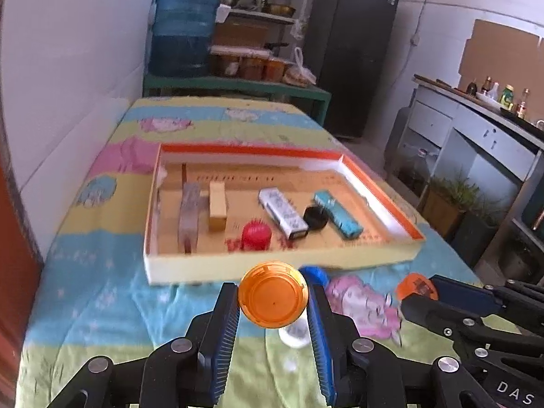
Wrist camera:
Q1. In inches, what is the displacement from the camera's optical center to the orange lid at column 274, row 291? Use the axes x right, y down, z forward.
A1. (0.0, 1.3, 4.8)

